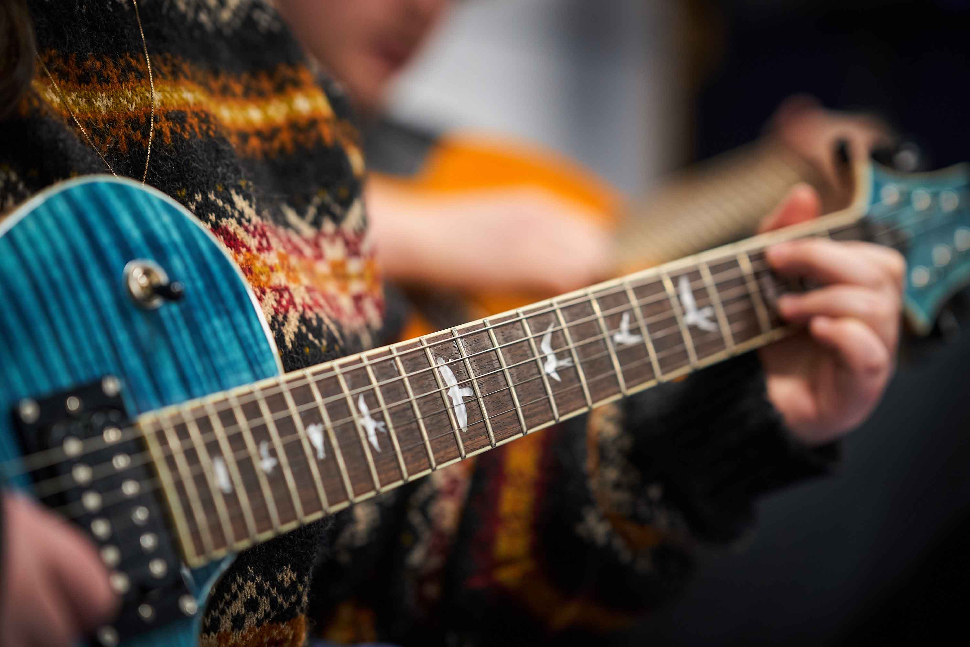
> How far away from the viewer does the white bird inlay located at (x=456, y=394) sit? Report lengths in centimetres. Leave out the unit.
33.5
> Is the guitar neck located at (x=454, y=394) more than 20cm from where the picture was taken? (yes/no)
yes
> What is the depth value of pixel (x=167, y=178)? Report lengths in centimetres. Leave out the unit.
32.5
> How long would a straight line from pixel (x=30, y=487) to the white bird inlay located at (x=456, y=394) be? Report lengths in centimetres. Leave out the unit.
15.3
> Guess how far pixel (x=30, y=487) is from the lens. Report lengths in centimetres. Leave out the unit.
25.8
